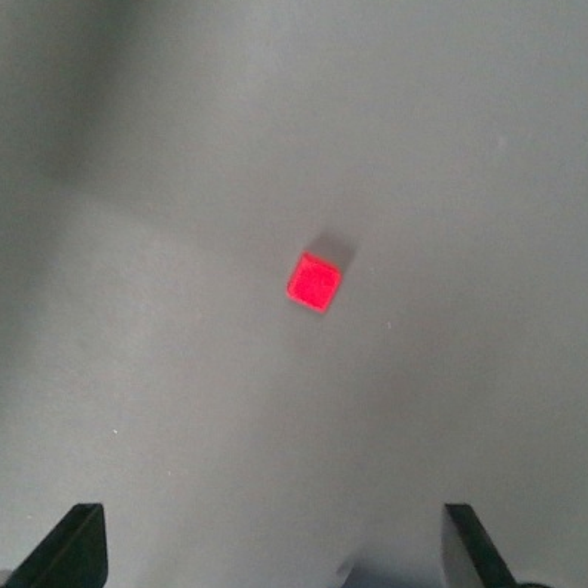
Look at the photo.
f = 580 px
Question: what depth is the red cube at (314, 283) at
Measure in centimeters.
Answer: 50.2cm

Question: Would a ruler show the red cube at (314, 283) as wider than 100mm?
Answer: no

